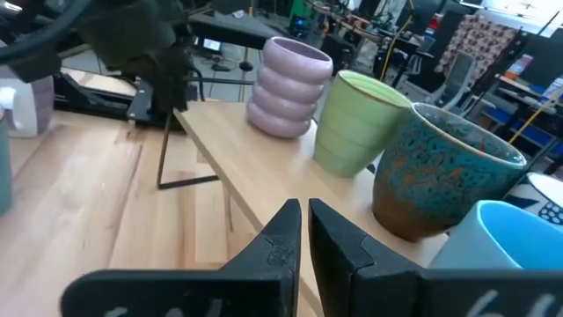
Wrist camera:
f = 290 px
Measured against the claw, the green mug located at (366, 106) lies right.
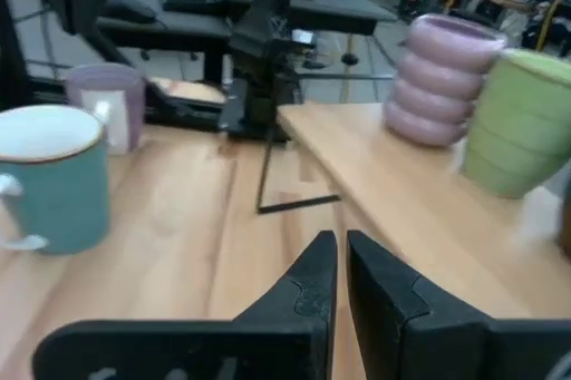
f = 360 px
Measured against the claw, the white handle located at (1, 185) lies left.
